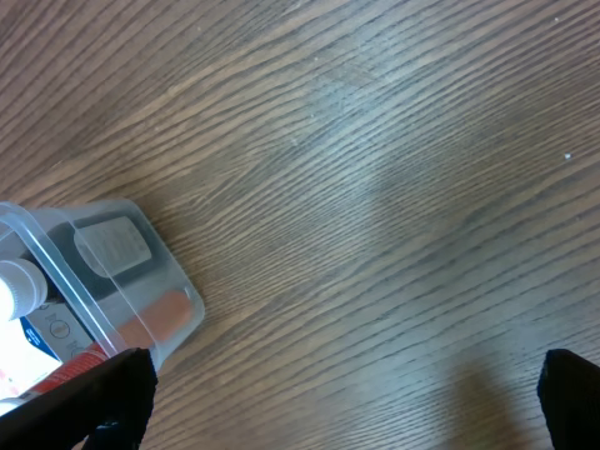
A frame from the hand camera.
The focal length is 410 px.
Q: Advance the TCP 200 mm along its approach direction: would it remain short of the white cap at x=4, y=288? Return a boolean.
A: false
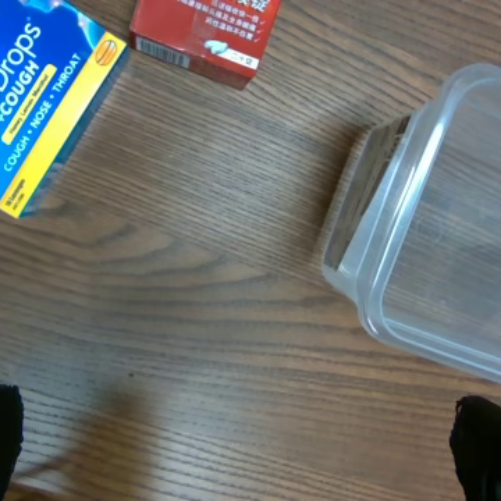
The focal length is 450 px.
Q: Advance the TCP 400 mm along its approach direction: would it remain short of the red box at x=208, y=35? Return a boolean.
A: false
